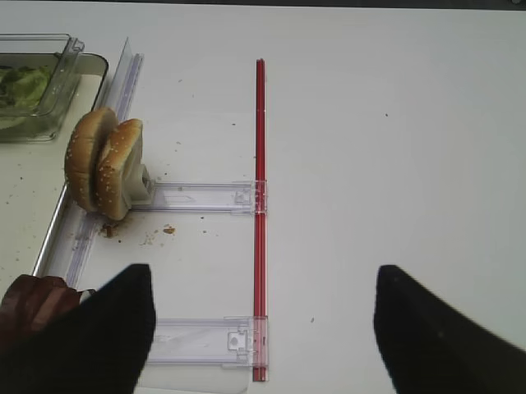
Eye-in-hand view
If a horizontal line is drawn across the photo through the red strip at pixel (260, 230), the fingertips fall below it.
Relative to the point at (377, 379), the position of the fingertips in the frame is higher.
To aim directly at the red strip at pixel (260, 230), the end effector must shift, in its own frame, down.
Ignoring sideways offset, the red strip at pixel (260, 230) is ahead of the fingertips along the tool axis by 24.6 cm.
